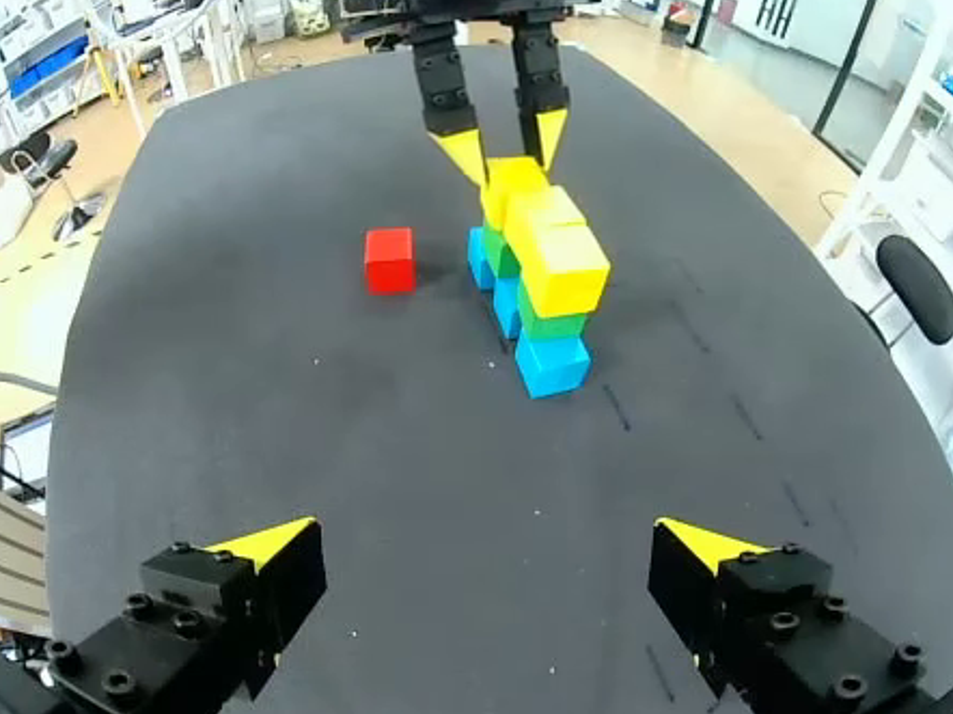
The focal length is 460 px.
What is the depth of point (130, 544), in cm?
17.8
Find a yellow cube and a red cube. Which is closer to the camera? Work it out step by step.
Yellow cube: at (568, 264), depth: about 19.3 cm
Red cube: at (391, 268), depth: about 27.4 cm
Compare the depths: 19.3 < 27.4
Closer: yellow cube
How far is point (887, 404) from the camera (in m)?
0.281
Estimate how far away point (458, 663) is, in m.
0.176
